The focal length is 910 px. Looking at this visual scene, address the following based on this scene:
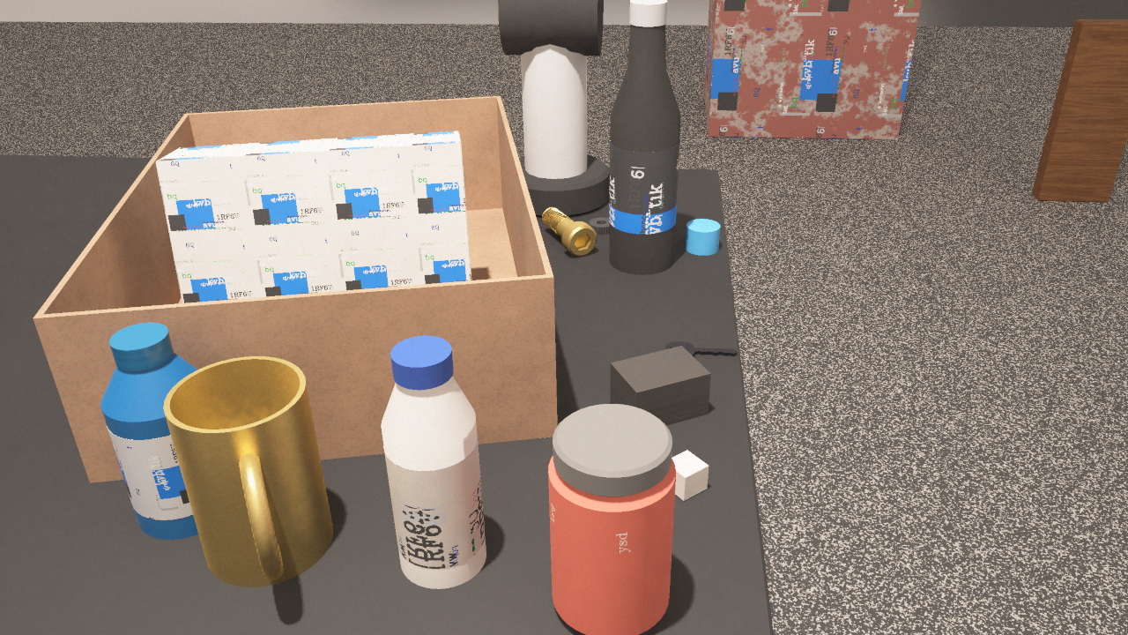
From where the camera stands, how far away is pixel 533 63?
2.907 feet

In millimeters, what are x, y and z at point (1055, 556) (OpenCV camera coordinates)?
(788, 384, 1465)

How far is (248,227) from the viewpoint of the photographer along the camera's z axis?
2.169ft

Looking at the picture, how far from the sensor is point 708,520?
541 mm

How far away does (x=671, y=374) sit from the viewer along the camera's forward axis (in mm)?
618

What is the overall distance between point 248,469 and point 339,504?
0.121 meters

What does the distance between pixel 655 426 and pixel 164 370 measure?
0.887ft

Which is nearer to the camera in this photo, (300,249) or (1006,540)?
(300,249)

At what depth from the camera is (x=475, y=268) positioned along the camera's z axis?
83.2cm

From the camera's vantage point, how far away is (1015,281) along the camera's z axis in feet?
7.519

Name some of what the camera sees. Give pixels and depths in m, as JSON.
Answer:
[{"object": "block", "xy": [662, 384], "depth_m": 0.607}, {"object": "cylinder", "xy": [702, 236], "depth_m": 0.846}]

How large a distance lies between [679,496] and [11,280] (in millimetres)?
651

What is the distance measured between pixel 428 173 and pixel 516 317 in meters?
0.160

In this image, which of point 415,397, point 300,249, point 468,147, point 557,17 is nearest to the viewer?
point 415,397

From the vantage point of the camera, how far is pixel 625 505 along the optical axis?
0.418m

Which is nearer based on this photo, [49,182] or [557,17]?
[557,17]

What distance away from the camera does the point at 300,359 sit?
559 millimetres

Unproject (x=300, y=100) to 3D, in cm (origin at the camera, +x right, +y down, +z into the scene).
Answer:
(-109.8, -90.0, 380.3)
